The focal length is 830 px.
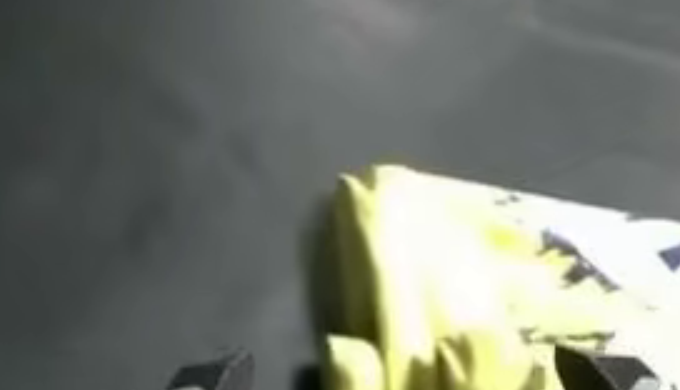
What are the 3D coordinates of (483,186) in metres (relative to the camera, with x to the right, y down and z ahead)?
(0.057, -0.004, 0.324)

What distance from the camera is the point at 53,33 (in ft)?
0.993

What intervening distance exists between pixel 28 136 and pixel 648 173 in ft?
0.854

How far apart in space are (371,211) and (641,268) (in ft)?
0.362

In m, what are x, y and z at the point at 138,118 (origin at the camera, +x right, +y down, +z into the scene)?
(-0.069, -0.027, 0.287)

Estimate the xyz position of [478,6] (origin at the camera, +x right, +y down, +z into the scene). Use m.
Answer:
(0.071, -0.097, 0.415)

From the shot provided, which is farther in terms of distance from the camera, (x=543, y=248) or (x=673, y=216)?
(x=673, y=216)

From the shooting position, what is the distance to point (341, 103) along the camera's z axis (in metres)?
0.329

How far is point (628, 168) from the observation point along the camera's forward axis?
0.365 m

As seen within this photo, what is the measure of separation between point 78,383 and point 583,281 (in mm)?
168

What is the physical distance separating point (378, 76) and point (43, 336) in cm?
18.2

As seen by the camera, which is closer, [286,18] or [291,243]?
[291,243]

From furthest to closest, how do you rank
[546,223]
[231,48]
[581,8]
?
[581,8], [231,48], [546,223]

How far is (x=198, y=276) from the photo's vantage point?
25.1cm

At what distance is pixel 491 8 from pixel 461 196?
0.165 meters

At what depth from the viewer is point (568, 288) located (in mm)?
279

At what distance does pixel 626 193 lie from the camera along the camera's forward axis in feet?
1.153

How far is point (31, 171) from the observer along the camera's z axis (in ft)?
0.844

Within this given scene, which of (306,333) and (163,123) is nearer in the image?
(306,333)

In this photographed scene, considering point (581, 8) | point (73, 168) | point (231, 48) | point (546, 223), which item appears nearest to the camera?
point (73, 168)

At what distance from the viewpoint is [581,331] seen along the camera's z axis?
10.83 inches

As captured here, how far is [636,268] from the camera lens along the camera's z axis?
297mm

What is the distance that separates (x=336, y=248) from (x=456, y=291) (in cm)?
4.7
